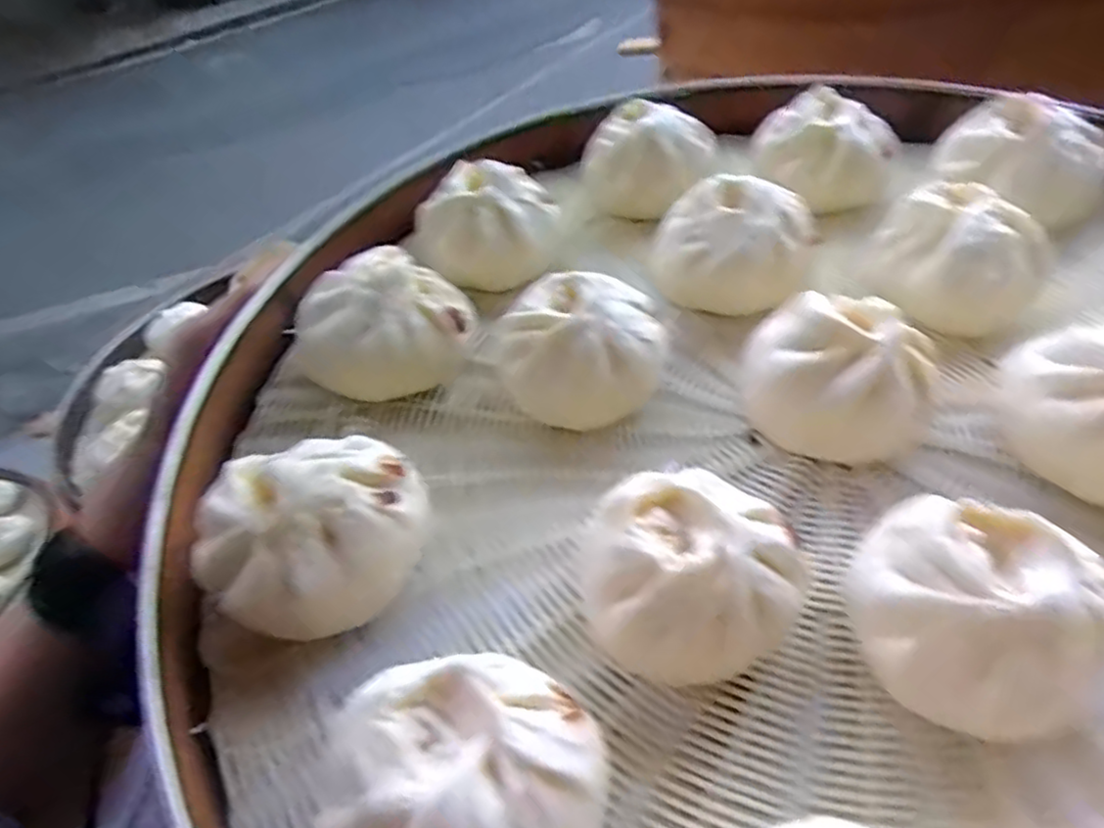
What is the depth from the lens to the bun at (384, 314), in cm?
30.8
